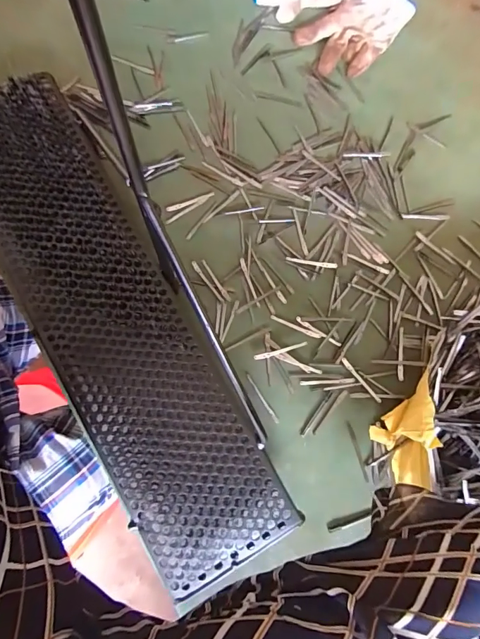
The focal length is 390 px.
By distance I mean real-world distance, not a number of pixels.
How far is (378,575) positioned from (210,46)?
68.7cm

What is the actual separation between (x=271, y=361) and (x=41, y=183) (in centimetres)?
33.4

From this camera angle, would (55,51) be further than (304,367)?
Yes

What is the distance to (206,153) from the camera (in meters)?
0.555

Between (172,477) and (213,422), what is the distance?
0.066 metres

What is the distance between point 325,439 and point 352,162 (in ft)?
1.232

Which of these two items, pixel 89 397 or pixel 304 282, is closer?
pixel 89 397

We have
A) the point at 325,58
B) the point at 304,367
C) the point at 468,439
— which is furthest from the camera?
the point at 325,58

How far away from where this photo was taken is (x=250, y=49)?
0.600m

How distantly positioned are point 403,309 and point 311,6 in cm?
48.5

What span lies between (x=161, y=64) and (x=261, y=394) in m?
0.499

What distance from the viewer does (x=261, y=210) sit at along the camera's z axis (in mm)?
535

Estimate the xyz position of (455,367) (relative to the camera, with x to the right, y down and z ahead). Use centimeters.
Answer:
(23.5, 5.2, 42.4)

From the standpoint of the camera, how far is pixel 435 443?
41.0 cm

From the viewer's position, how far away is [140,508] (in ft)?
1.247

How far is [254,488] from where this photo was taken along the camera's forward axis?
38.8cm

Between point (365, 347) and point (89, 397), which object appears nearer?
point (89, 397)

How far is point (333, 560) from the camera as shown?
0.928 feet

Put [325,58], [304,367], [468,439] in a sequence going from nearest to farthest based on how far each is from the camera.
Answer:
1. [468,439]
2. [304,367]
3. [325,58]

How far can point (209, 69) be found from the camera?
22.99 inches

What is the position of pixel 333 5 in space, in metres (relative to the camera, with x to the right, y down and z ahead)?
(0.142, -0.475, 0.605)

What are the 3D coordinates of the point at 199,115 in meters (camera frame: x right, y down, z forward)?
(-0.057, -0.287, 0.562)

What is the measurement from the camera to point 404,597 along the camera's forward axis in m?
0.249
